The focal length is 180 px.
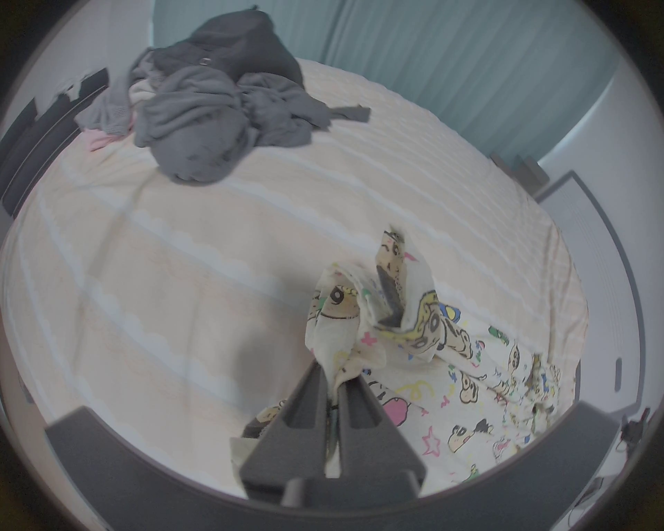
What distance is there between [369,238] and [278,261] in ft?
0.302

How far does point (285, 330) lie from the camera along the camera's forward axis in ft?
0.396

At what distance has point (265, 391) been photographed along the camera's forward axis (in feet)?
0.327

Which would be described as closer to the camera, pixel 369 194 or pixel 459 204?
pixel 369 194

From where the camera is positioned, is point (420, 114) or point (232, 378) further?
point (420, 114)

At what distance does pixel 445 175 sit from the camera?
1.075ft

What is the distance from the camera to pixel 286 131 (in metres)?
0.196

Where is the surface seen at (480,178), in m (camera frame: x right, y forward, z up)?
(0.499, 0.451, 0.291)

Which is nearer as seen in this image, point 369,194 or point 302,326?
point 302,326

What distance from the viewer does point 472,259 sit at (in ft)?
0.743

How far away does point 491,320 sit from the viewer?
0.189m

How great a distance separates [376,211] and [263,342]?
0.571 ft

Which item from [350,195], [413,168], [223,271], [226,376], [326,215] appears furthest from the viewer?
[413,168]

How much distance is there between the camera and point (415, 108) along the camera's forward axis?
2.047 ft

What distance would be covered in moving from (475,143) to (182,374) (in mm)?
1780

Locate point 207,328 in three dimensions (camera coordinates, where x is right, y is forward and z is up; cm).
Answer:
(-8.5, 10.4, -4.3)

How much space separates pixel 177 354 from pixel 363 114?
1.573 ft

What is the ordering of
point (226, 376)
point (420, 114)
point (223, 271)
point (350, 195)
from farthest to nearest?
1. point (420, 114)
2. point (350, 195)
3. point (223, 271)
4. point (226, 376)

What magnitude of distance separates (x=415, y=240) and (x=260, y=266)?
0.564ft

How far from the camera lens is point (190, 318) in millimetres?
103

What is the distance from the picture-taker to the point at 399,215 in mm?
210

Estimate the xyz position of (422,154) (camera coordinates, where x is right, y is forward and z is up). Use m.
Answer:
(0.205, 0.336, 0.249)

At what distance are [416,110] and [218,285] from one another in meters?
0.997
